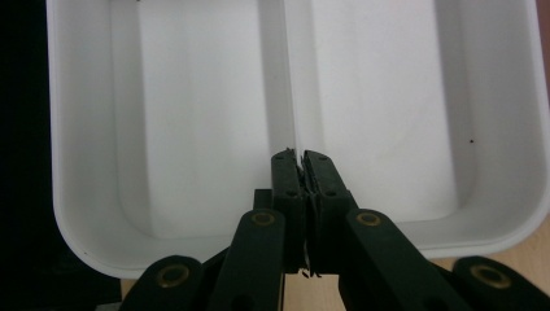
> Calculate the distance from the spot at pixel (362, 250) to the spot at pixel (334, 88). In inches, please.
around 5.4 inches
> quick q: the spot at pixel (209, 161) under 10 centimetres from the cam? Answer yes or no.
no
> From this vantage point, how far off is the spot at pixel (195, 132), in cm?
around 18.2 centimetres
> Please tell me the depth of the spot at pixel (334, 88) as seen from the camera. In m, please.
around 0.183 metres
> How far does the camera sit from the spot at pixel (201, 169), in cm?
around 18.0 centimetres
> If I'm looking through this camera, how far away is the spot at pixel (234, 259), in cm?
around 5.8 centimetres
